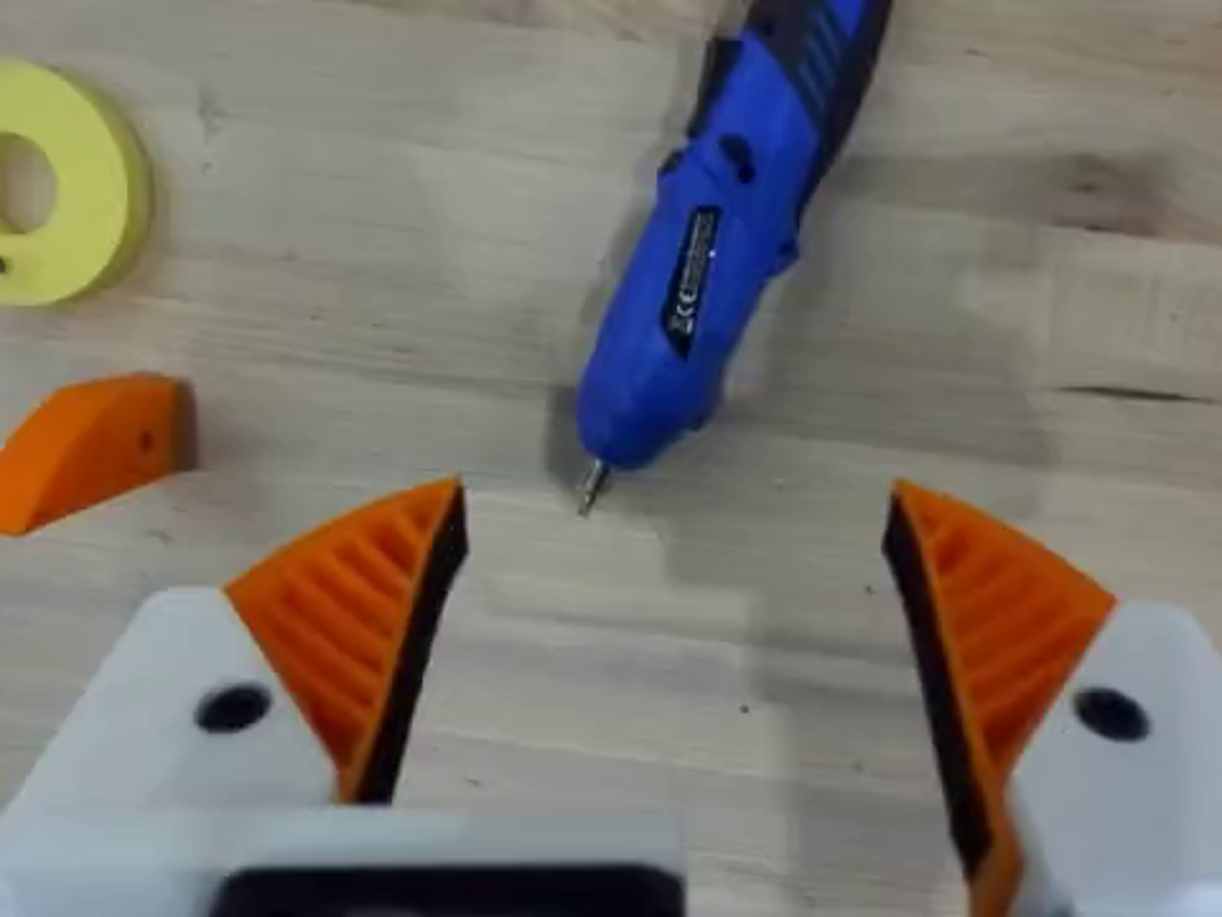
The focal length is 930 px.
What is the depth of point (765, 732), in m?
0.38
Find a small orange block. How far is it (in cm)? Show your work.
Location: (77, 452)
Edge pixels: (52, 393), (96, 504)
Size in pixels = sqrt((96 - 52)^2 + (504 - 393)^2) = 119 px
Physical size ≈ 4.1 cm
Depth = focal length * physical size / size in pixels = 930 * 4.1 / 119 = 32.0 cm
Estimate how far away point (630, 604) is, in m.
0.38
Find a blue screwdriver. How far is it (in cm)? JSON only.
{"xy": [698, 243], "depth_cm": 31.2}
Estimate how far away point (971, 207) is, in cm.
34.7
